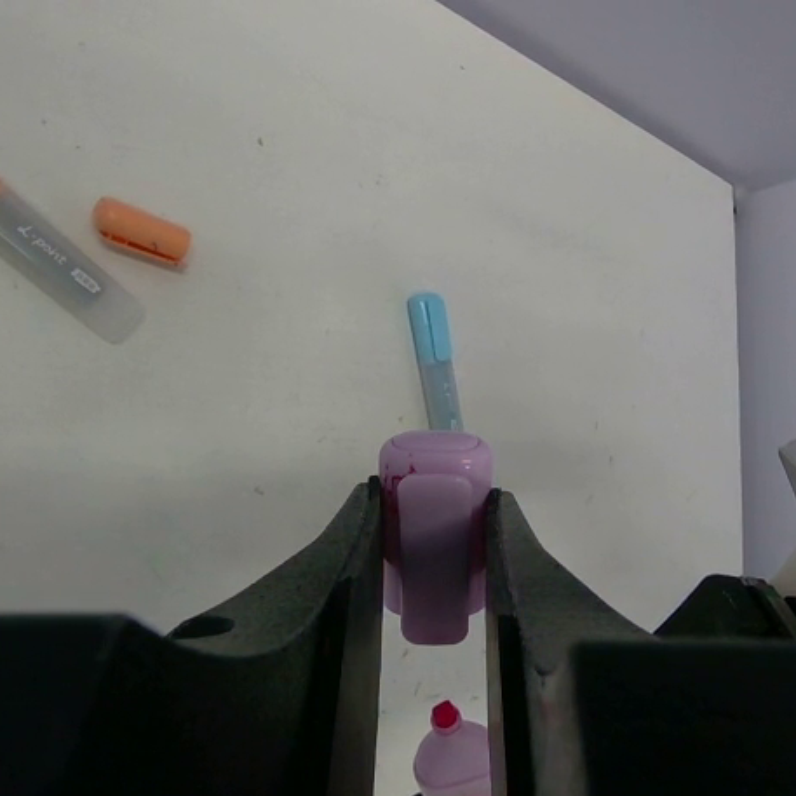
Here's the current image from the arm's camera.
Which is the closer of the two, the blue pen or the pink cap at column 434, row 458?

the pink cap

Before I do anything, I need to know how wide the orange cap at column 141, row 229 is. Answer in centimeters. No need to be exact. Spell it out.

two centimetres

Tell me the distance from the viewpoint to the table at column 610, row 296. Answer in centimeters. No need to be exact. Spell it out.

sixty-one centimetres

